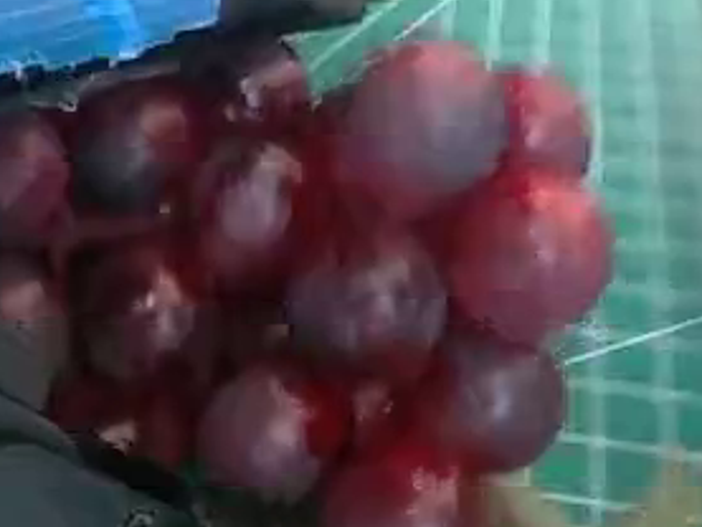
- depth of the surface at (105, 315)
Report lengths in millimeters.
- About 103 mm
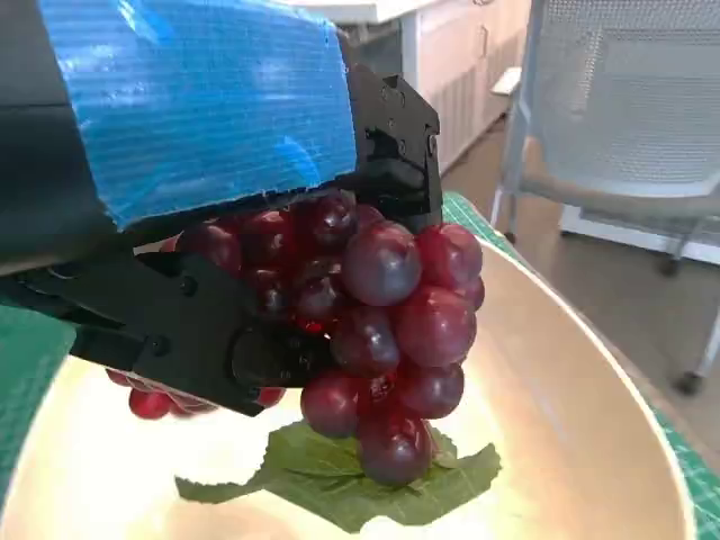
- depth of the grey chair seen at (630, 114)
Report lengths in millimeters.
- About 814 mm
